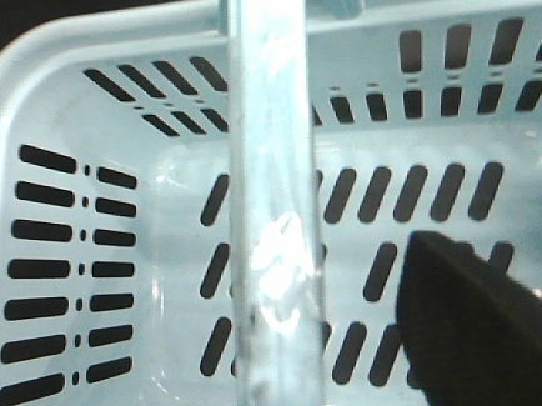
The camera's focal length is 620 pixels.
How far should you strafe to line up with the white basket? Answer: right 12.9 cm
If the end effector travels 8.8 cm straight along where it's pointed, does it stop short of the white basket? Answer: yes
